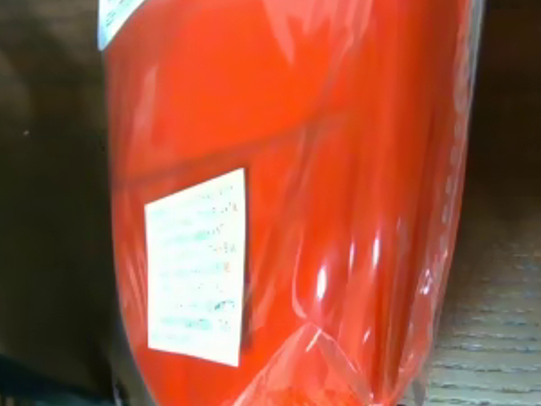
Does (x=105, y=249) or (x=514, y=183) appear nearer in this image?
(x=514, y=183)

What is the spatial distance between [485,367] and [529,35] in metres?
0.095

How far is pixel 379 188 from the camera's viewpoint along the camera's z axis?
13.8 centimetres

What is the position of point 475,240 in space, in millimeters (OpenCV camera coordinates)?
(59, 11, 163)

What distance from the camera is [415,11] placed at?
137mm

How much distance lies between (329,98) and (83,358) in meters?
0.164

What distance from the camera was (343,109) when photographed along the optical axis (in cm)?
15.0

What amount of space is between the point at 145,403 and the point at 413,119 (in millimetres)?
160

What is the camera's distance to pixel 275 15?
172 millimetres

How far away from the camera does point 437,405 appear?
0.167 metres

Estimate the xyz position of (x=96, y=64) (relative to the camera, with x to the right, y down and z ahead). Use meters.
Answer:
(-0.069, -0.056, 0.258)

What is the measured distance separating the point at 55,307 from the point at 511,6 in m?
0.216

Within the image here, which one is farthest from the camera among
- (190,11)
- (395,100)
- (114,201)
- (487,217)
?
(114,201)

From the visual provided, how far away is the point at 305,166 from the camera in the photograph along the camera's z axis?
158mm

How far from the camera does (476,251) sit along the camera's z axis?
0.163 m

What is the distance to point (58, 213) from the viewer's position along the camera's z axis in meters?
0.267

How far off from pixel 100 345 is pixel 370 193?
0.156m

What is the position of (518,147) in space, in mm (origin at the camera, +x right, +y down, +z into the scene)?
(70, -16, 158)

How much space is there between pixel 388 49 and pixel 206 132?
69 millimetres

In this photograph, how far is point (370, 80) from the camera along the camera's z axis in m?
0.144

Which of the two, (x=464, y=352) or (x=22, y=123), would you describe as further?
(x=22, y=123)

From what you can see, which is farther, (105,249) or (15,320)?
(15,320)

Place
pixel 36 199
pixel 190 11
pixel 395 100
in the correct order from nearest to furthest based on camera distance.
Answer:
pixel 395 100 → pixel 190 11 → pixel 36 199
